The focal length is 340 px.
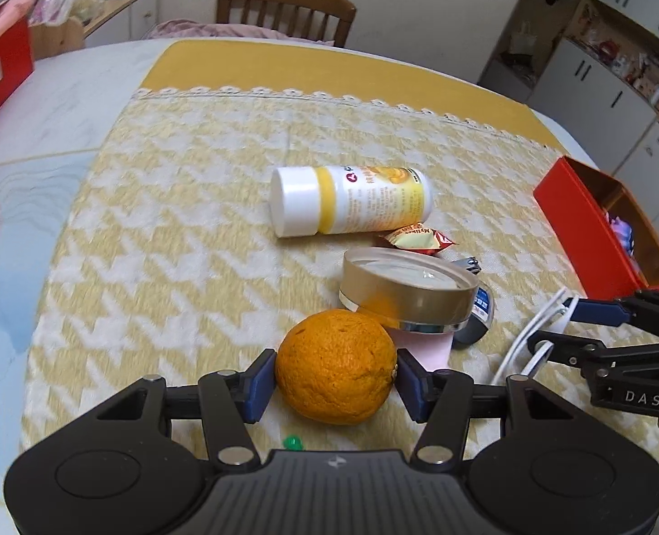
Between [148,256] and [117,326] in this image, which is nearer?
[117,326]

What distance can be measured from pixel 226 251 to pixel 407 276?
4.70 inches

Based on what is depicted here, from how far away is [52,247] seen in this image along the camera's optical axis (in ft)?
0.59

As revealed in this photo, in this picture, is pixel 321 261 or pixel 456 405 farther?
pixel 321 261

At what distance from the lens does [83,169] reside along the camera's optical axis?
22.5 cm

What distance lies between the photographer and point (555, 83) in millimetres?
1838

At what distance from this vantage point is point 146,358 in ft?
0.52

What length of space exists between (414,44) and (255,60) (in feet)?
3.23

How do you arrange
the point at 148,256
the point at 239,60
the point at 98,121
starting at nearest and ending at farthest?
the point at 148,256 < the point at 98,121 < the point at 239,60

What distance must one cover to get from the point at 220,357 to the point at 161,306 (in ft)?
0.15

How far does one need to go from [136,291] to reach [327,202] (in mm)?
128

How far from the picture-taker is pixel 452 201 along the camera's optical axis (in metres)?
0.29

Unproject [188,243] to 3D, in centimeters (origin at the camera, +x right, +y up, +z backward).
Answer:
(-9.1, 1.6, -20.6)

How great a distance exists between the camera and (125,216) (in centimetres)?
20.7

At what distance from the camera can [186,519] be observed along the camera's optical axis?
0.04 m

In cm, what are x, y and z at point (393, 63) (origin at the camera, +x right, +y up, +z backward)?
(10.4, 33.8, -48.0)

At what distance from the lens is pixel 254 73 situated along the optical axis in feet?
1.18

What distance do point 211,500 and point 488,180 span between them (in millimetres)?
375

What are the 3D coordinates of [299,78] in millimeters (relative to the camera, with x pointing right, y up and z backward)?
(-37, 233, -371)

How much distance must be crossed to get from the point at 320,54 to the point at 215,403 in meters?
0.50

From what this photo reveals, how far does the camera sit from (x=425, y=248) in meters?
0.22

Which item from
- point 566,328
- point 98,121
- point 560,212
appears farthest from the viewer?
point 560,212
